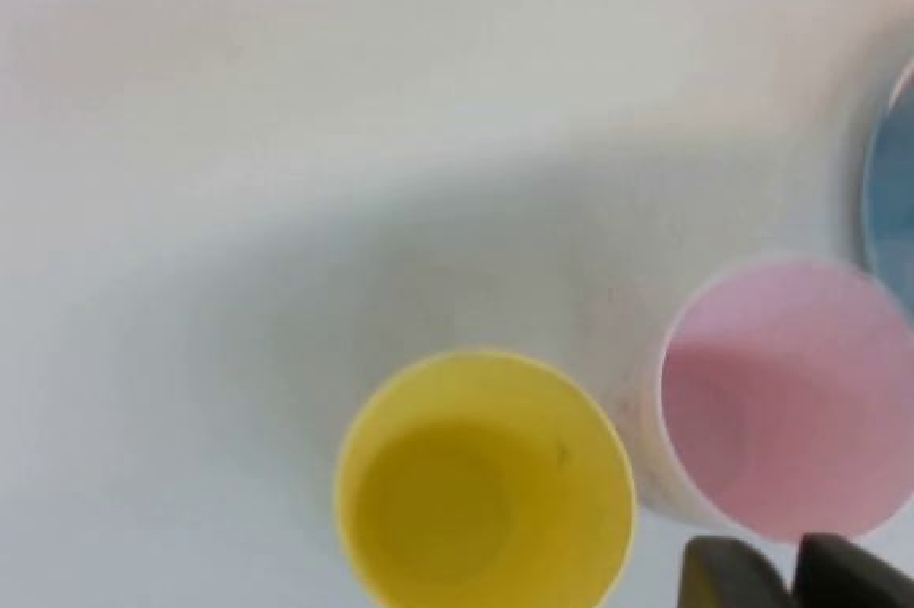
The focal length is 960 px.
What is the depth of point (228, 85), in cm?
37.8
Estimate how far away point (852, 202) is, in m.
0.393
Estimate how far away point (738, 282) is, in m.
0.284
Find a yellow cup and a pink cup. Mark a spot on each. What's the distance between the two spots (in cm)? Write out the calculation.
Yellow cup: at (484, 494), depth ≈ 34.8 cm
Pink cup: at (766, 424), depth ≈ 34.0 cm
Offset in the image plane ≈ 10.1 cm
Depth offset = 34.8 − 34.0 = 0.8 cm
Straight-line distance = √(offset in the image plane² + depth offset²) = √(10.1² + 0.8²) = 10.1 cm
